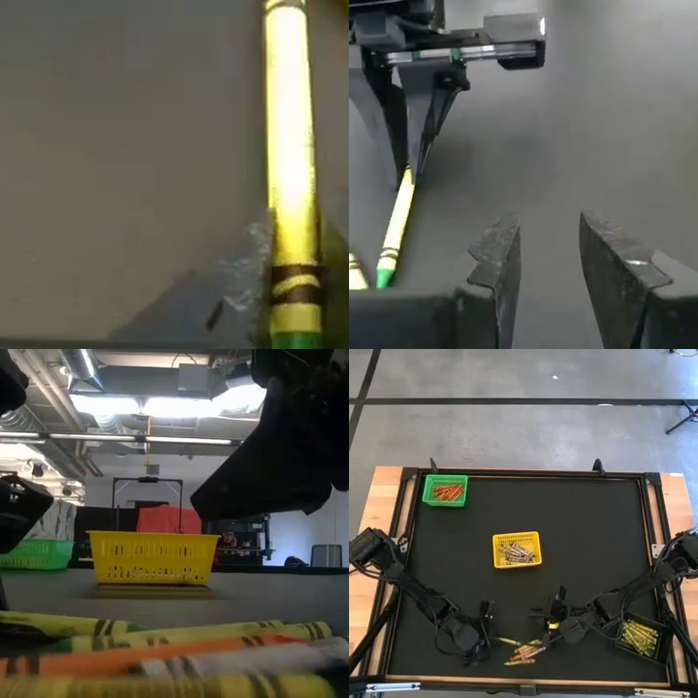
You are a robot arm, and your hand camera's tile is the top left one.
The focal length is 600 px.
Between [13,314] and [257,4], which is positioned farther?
[257,4]

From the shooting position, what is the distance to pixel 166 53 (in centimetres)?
11.7

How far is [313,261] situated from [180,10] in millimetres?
60

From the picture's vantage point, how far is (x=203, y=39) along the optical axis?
0.118 meters

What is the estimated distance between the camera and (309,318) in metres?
0.092

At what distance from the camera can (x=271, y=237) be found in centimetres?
8.8

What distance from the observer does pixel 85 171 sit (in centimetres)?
10.8

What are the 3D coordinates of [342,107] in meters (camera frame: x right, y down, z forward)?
(0.032, -0.013, 0.110)

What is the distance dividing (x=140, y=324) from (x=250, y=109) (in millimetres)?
58

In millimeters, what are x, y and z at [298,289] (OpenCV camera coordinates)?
(20, 18, 94)

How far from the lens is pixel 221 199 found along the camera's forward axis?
10.5 cm

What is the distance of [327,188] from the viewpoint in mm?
105

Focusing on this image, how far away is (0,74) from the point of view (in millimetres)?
117

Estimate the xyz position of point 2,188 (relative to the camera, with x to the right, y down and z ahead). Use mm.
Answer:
(-30, 2, 108)

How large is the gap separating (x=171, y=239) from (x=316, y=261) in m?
0.027

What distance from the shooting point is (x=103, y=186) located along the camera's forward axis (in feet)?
0.351

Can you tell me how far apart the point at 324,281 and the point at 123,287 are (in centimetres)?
3.4

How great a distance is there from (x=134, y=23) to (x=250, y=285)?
6.8 centimetres

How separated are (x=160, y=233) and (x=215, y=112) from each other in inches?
0.99
